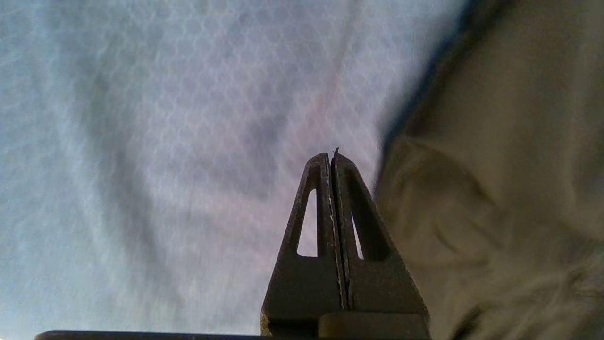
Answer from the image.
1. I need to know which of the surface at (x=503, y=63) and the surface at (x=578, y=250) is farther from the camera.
surface at (x=578, y=250)
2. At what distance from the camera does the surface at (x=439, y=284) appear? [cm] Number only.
23.6
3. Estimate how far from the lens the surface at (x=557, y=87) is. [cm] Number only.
15.9
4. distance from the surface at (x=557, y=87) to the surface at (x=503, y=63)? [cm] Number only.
3.7
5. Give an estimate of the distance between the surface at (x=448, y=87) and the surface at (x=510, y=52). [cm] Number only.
3.2
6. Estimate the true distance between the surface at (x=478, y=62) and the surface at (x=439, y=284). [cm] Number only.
16.7
